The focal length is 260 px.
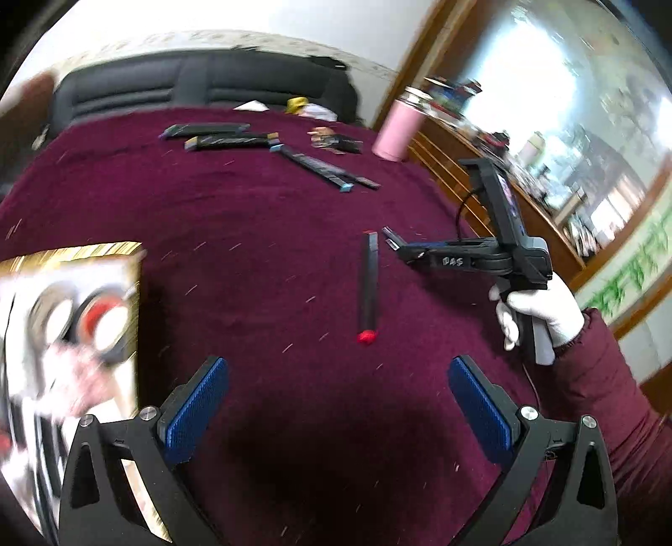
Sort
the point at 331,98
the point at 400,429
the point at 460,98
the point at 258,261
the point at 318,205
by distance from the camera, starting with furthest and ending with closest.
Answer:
the point at 331,98
the point at 460,98
the point at 318,205
the point at 258,261
the point at 400,429

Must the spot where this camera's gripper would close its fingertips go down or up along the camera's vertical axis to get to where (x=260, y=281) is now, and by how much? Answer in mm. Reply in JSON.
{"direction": "up", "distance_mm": 37}

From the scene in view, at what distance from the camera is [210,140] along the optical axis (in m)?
0.322

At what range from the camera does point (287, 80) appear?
1033 mm

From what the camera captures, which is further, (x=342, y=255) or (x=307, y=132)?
(x=307, y=132)

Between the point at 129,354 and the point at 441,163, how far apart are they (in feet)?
4.033

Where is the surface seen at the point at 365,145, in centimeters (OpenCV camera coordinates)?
(6.9, -31.9, 52.8)

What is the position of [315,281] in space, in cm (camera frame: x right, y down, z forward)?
(-1.9, -0.2, 24.4)

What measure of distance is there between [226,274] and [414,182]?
0.430 metres

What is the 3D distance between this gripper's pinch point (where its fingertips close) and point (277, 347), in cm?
7.6

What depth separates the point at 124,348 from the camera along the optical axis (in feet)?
0.378

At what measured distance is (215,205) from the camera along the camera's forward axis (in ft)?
0.849

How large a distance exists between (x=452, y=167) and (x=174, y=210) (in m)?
1.078

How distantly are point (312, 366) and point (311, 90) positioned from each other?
57.92 inches

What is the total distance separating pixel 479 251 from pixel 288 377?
20.6 centimetres

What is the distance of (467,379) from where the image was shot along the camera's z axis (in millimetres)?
91

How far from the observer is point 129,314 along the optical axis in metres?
0.123

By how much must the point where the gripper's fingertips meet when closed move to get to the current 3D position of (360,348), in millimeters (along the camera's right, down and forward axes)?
(22, 20, 86)

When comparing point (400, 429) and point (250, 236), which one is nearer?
point (400, 429)

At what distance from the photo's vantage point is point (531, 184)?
0.683m

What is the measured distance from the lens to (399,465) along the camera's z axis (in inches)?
6.28

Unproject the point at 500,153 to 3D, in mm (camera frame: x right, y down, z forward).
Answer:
(716, -565, 839)

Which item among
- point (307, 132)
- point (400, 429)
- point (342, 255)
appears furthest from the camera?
point (307, 132)

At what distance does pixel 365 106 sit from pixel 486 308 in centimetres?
168.8

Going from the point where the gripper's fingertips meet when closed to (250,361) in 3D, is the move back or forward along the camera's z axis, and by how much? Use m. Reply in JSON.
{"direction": "forward", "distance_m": 0.045}

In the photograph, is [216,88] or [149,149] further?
[216,88]

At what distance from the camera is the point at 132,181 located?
23.4cm
